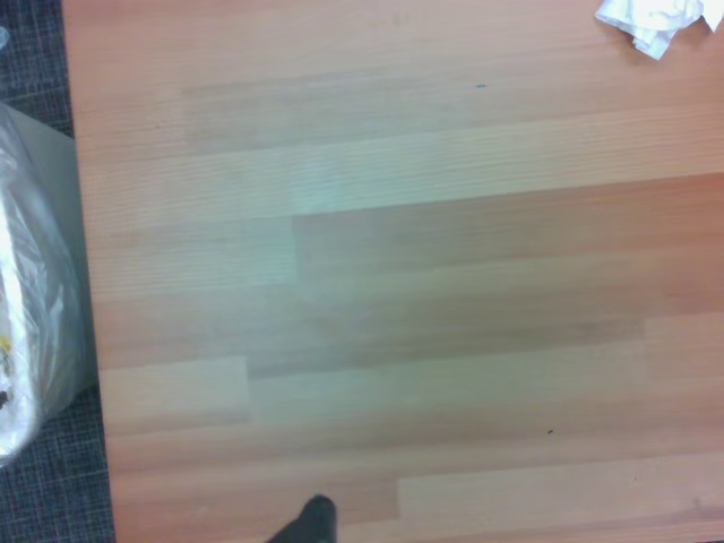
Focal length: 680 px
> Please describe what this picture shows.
The picture shows a mostly bare wooden surface viewed from above, with a crumpled white tissue at the upper right, a container with a clear plastic liner at the left edge, and a dark gripper tip at the bottom.
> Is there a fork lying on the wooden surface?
No, there is no fork on the wooden surface.
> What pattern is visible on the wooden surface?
It has a pattern of parallel wood strips in lighter and darker tones.
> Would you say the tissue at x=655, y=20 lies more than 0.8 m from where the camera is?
No
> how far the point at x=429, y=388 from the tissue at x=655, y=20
The distance is about 0.270 m.
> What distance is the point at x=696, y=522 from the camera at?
The camera is 0.443 m from the point at x=696, y=522.
